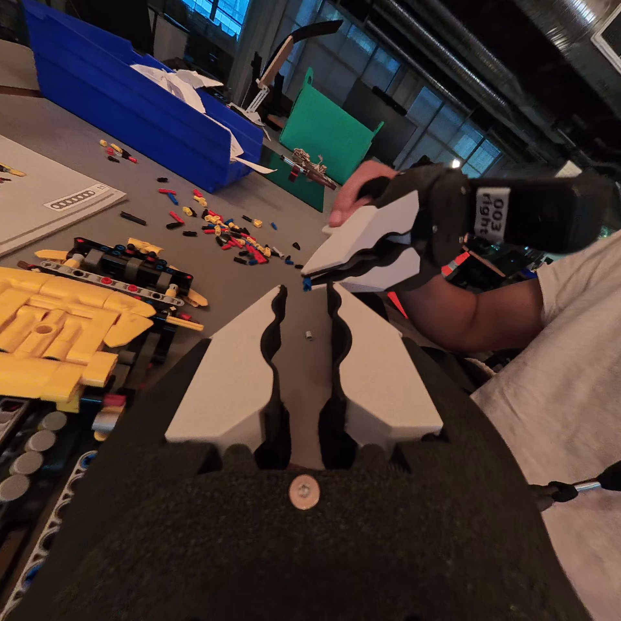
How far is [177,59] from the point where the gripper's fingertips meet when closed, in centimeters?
191.8

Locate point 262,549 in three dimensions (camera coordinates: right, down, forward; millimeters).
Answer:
(-8, 39, 43)

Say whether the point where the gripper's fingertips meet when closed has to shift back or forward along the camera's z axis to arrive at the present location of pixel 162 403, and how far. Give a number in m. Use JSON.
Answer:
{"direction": "back", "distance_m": 0.082}

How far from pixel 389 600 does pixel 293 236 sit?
1.629 ft

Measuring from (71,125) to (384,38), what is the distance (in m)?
6.856

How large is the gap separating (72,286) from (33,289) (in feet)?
0.043

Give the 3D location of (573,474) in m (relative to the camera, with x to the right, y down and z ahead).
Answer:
(0.226, 0.142, 0.224)

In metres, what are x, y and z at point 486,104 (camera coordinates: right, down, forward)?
(3.163, -3.697, 4.679)

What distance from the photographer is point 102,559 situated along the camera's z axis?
0.136 feet

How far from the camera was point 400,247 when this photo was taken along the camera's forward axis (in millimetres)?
196

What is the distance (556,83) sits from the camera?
361.4 cm

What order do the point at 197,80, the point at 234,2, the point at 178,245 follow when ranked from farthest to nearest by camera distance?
1. the point at 234,2
2. the point at 197,80
3. the point at 178,245

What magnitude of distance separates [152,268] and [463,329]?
1.454 feet

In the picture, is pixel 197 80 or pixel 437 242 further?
pixel 197 80

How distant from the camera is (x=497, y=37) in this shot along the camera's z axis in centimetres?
365.2

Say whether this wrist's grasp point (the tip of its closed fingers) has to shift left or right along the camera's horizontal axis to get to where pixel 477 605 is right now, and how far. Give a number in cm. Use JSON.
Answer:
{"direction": "right", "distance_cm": 2.4}

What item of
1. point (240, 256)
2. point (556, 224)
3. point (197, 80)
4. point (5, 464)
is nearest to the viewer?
point (5, 464)

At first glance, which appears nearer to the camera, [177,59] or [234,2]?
[177,59]

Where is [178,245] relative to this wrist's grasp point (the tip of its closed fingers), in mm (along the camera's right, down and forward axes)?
(-152, -60, 145)

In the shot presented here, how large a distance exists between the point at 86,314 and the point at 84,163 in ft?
1.035

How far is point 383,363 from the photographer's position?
0.084 metres

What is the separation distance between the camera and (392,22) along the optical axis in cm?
440.2

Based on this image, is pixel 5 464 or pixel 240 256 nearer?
pixel 5 464

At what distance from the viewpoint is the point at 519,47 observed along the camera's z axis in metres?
3.560

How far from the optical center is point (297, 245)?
46.5cm

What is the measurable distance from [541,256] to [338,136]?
9.659ft

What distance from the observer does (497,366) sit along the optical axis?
0.780m
